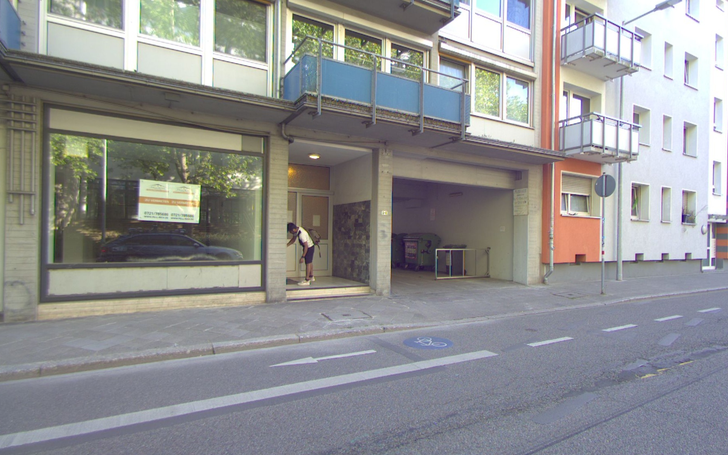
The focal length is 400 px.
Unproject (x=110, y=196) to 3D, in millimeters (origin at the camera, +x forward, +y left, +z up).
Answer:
(18884, 11688, 1360)

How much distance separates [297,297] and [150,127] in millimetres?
4125

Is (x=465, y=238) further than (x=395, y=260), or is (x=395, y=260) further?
(x=395, y=260)

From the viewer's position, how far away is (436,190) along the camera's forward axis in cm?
1596

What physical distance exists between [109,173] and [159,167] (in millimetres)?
3016

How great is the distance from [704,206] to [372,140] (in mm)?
17106

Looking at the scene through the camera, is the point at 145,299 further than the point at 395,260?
No

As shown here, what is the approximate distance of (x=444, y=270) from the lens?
1453 cm

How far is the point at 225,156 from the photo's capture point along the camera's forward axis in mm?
8550

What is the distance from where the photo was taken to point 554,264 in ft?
41.6

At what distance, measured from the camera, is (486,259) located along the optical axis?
1350 centimetres

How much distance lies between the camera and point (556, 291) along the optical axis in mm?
10635

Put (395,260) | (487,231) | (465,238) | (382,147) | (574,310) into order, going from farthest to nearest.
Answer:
1. (395,260)
2. (465,238)
3. (487,231)
4. (382,147)
5. (574,310)

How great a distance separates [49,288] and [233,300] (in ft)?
9.50

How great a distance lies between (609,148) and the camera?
1330 cm

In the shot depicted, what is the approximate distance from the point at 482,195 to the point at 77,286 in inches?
450

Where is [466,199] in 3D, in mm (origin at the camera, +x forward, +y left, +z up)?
(14472, -3751, 984)

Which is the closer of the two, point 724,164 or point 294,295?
point 294,295

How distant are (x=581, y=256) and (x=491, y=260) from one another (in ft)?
9.73

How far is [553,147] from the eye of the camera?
40.3 ft

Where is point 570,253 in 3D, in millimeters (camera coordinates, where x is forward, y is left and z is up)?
(12718, -6668, -789)

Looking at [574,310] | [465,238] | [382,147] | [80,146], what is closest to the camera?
[80,146]

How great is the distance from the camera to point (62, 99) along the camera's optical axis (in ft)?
21.9
